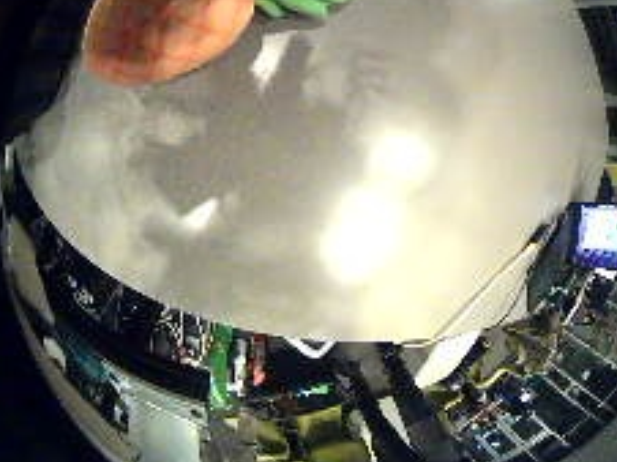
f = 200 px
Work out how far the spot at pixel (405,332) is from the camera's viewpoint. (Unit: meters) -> 0.261
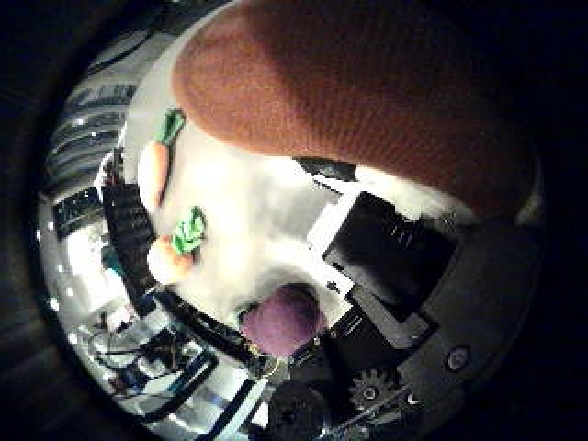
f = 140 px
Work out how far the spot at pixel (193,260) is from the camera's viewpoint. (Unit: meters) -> 0.240
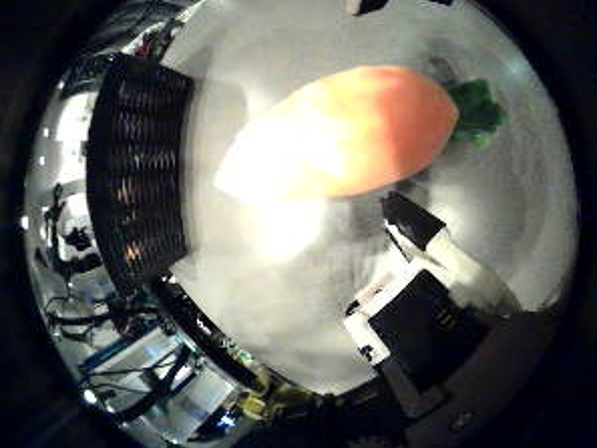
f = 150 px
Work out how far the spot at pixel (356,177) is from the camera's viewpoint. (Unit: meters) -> 0.061
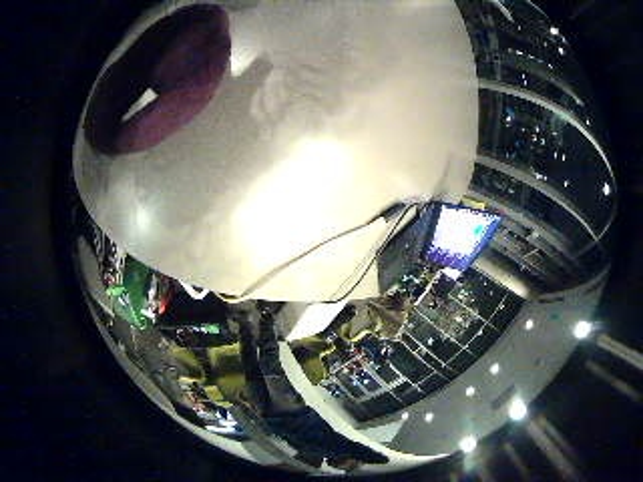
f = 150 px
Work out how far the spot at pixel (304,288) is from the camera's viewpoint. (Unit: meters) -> 0.236
